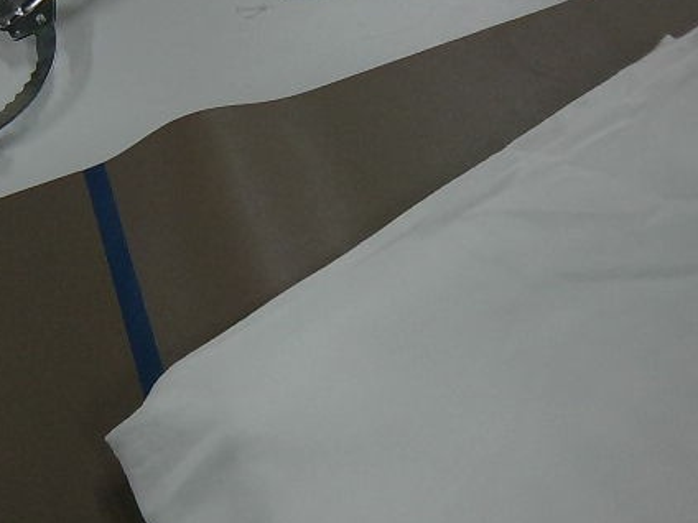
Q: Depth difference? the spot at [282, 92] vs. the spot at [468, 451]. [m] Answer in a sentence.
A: The spot at [282, 92] is farther by 0.226 meters.
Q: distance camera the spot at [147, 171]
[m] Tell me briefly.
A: Close to 0.336 meters.
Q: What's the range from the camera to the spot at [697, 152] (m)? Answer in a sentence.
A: It's about 0.330 meters away.
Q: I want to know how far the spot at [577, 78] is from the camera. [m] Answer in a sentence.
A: The camera is 0.353 meters from the spot at [577, 78].
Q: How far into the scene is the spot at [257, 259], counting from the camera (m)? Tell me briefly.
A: 0.314 meters, roughly.
